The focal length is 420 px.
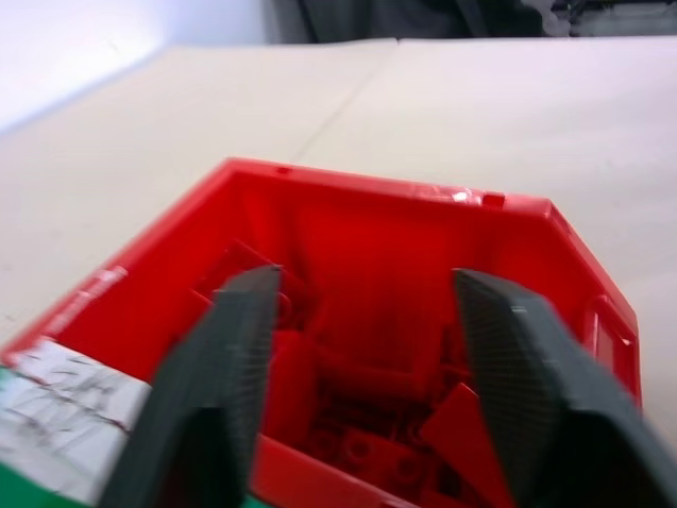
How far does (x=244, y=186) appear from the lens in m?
0.189

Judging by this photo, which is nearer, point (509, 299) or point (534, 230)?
point (509, 299)

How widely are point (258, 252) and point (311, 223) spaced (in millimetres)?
33

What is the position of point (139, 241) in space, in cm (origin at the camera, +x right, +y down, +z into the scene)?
(-7.5, -0.5, 15.7)

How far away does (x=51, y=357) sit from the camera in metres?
0.121

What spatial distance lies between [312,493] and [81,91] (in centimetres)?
64.4

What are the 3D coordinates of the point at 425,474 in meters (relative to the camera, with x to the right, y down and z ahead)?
(0.027, 0.068, 0.127)

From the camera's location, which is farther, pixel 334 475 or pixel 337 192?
pixel 337 192

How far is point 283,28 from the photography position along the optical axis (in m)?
0.846

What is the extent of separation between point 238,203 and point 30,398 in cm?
10.7

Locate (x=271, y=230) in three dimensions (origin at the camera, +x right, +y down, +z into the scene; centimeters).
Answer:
(-3.1, -1.1, 19.6)

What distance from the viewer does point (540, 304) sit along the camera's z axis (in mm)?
75

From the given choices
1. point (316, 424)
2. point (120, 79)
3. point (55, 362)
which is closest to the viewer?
point (55, 362)

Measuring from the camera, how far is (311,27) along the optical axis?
35.33 inches

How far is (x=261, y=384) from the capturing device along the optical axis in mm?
81

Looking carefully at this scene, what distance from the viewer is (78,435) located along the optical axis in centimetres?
10.2

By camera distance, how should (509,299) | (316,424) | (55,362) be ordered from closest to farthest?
(509,299)
(55,362)
(316,424)

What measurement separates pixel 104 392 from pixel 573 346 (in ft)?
0.364

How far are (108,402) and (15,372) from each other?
3.5cm

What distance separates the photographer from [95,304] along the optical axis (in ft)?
0.453

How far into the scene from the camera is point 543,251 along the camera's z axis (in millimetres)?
147

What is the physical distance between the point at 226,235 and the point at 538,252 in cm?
12.6

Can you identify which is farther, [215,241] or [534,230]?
[215,241]
